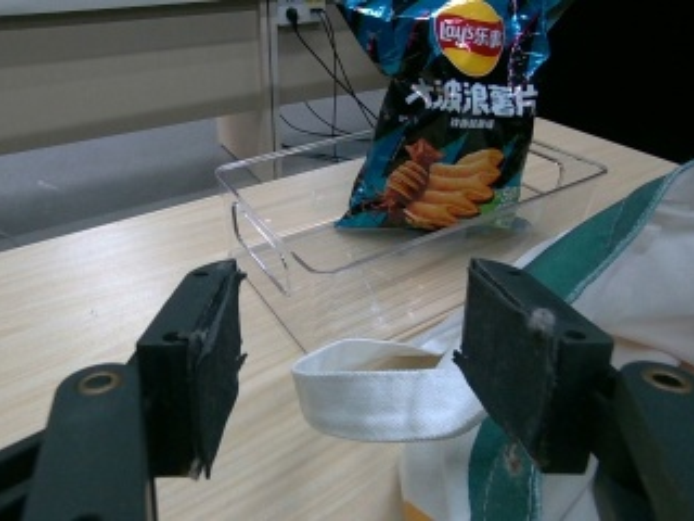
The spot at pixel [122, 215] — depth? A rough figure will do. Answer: The spot at pixel [122, 215] sits about 1616 mm away.
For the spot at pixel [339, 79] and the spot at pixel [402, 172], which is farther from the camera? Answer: Probably the spot at pixel [339, 79].
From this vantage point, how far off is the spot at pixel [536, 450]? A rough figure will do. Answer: I'd estimate 81 mm.
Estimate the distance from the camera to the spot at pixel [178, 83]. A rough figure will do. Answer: It's about 1426 mm away.
